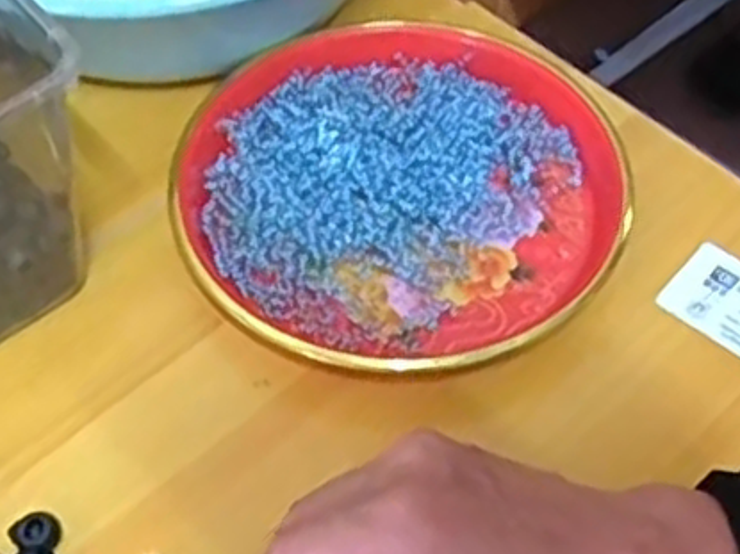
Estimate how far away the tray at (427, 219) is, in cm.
54.8
